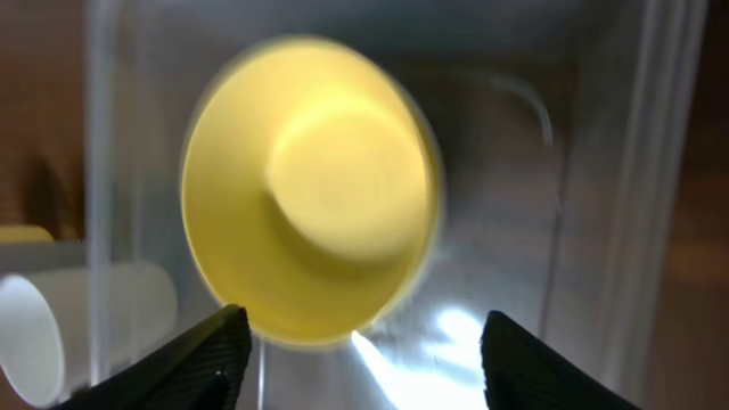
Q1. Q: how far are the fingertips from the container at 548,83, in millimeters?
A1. 137

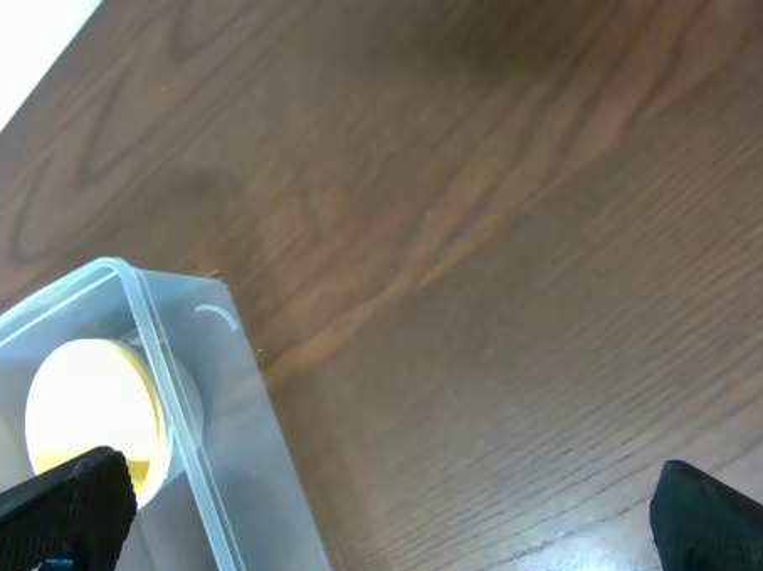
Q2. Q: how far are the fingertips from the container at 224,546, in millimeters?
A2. 214

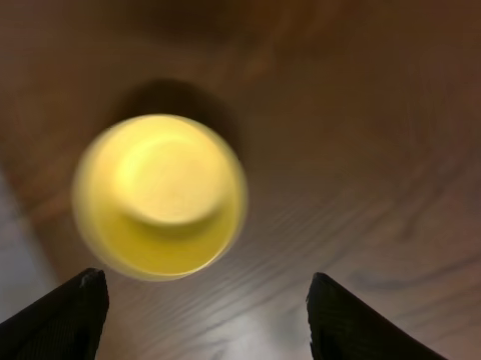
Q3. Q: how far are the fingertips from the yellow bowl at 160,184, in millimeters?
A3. 192

